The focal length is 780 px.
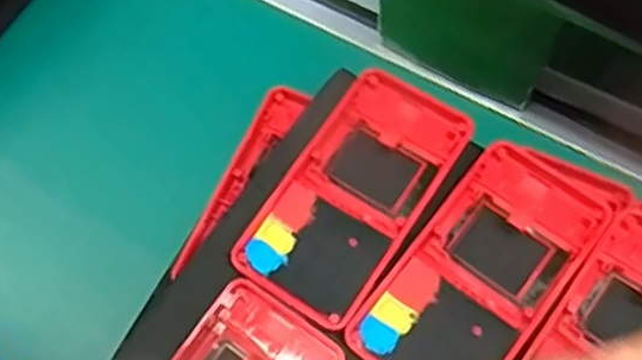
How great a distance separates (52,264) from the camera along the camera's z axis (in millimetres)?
544

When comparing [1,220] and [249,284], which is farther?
[1,220]

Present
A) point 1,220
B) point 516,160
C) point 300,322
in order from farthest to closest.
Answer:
point 1,220 > point 516,160 > point 300,322

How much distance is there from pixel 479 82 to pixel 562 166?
7.4cm

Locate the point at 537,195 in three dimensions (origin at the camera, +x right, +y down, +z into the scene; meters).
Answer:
(0.101, 0.007, 0.378)

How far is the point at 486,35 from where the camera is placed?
41.3 centimetres

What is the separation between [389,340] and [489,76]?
166 millimetres

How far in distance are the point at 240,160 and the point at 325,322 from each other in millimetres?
107

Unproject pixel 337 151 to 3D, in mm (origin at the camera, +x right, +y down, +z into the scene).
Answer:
(8, -14, 388)

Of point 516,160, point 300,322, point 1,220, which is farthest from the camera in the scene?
point 1,220

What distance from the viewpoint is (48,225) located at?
0.532 meters

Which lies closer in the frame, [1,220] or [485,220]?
[485,220]

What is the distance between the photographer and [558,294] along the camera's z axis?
0.348m

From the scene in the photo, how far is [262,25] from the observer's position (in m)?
0.569

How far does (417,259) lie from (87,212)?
0.941 ft

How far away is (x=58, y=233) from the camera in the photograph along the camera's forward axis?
0.540 m

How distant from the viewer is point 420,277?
35.4cm

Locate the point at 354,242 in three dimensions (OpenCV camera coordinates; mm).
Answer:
(15, 29, 358)

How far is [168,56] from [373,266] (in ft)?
0.867

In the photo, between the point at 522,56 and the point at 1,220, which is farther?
the point at 1,220

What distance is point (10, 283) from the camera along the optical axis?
528mm

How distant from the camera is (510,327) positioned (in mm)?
348
